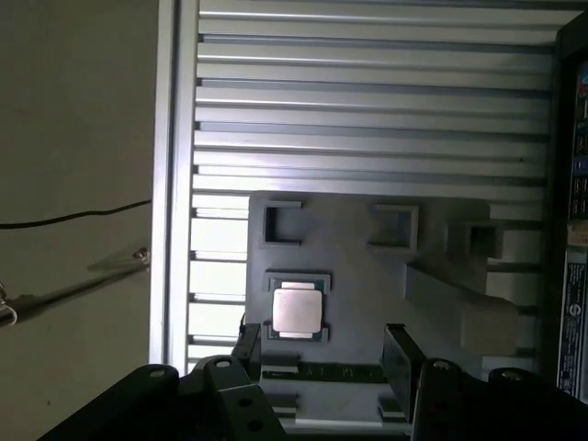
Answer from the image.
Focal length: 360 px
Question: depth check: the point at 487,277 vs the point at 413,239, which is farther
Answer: the point at 487,277

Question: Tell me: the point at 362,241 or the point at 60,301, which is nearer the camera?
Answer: the point at 362,241

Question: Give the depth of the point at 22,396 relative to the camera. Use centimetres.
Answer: 119.1cm

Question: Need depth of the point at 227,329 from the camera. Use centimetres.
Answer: 33.8cm

